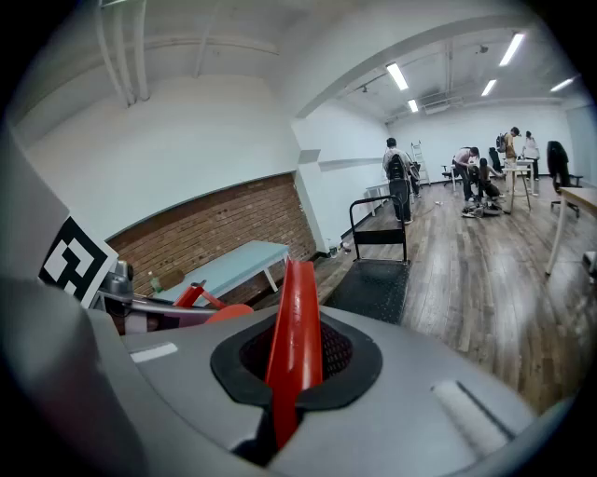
Guess how far the surface at (x=288, y=229) is from the lens. In meters, please.
approximately 1.93 m
From the camera's point of view, is the surface at (x=209, y=209) more than 0.8 m away? (Y/N)
Y
i need the depth for the surface at (x=221, y=156)
In meters, please.
approximately 1.25 m
Looking at this photo, what's the depth of the surface at (x=354, y=145)? In meters, please.
approximately 2.87 m
Hey, which is nearer the camera, the surface at (x=338, y=307) or the surface at (x=256, y=149)?
the surface at (x=338, y=307)
Checking: how far is the surface at (x=377, y=211) from my camera right now? In meters, please.
approximately 3.52 m
